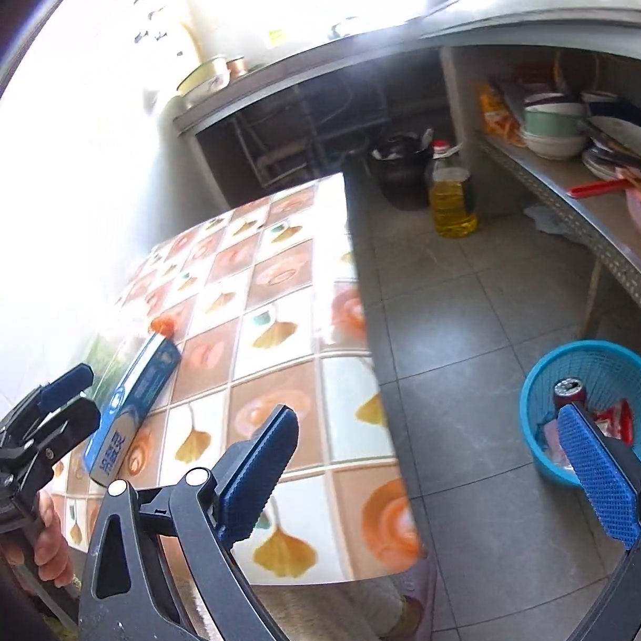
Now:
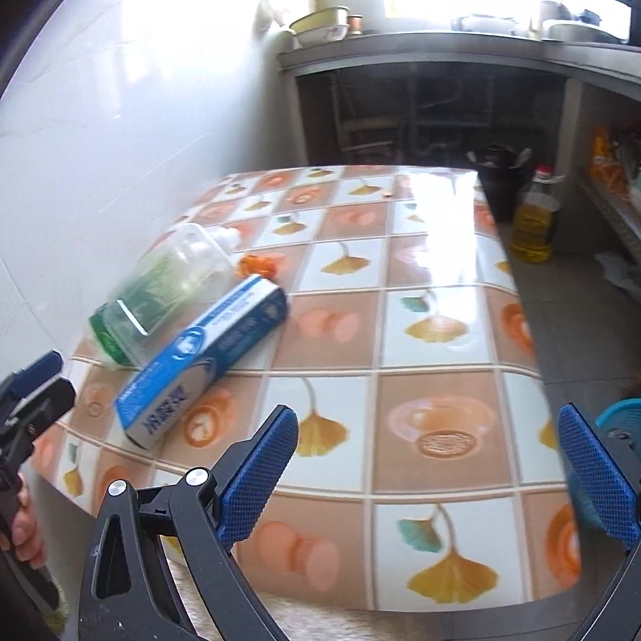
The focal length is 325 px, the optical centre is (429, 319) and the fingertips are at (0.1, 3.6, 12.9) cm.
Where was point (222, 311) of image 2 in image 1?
[134, 368]
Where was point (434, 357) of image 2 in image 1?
[269, 360]
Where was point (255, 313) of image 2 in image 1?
[153, 363]
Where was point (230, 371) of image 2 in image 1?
[150, 412]
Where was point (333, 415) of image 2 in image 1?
[203, 427]
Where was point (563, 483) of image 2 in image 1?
[390, 457]
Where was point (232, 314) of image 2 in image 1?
[139, 369]
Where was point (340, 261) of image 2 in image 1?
[217, 299]
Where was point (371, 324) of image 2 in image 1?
[230, 346]
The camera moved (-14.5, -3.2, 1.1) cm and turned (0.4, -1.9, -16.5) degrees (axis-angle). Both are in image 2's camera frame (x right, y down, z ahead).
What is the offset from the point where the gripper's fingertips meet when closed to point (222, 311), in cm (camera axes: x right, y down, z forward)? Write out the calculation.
Same point in image 1: (134, 368)
Lens distortion: too large to triangulate
Depth by eye ≈ 25.1 cm
Right of the camera ≈ -18.8 cm
Down from the camera ≈ -0.7 cm
From the fingertips = (right, down, depth) − fingertips = (-18.8, -0.7, 25.1) − (0.1, 3.6, 12.9) = (-18.9, -4.3, 12.2) cm
Between the fingers? no
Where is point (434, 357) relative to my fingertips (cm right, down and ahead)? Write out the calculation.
Same point in image 1: (269, 360)
Lens distortion: too large to triangulate
Depth by eye ≈ 26.0 cm
Right of the camera = (x − centre x) × depth / focal length = (434 − 429) × 26.0 / 325 = 0.4 cm
Down from the camera = (y − centre y) × depth / focal length = (357 − 319) × 26.0 / 325 = 3.0 cm
From the fingertips = (right, down, depth) − fingertips = (0.4, 3.0, 26.0) − (0.1, 3.6, 12.9) = (0.3, -0.6, 13.1) cm
Between the fingers? no
